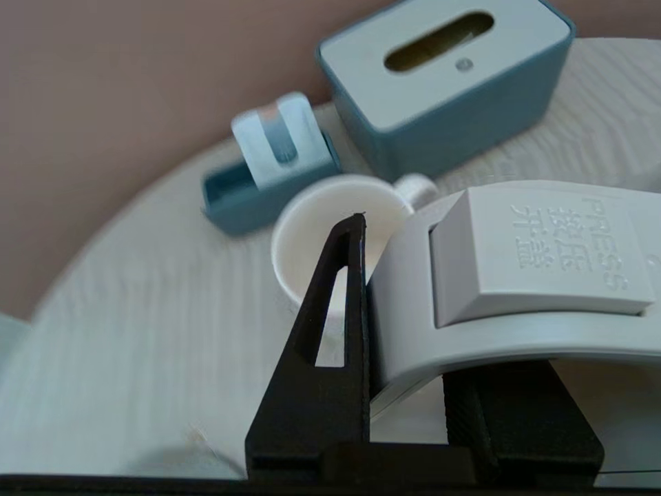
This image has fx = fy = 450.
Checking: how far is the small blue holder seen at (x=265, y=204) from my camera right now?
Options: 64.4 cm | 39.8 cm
39.8 cm

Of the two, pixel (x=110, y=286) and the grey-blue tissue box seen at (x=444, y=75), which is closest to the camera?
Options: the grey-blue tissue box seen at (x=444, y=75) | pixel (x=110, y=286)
the grey-blue tissue box seen at (x=444, y=75)

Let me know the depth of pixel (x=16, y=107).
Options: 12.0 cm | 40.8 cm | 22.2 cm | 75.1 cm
40.8 cm

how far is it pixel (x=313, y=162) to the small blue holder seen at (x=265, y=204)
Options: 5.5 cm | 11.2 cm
5.5 cm

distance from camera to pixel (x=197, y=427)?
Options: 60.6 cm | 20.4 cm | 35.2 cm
35.2 cm

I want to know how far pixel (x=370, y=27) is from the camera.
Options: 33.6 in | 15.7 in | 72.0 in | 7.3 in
15.7 in

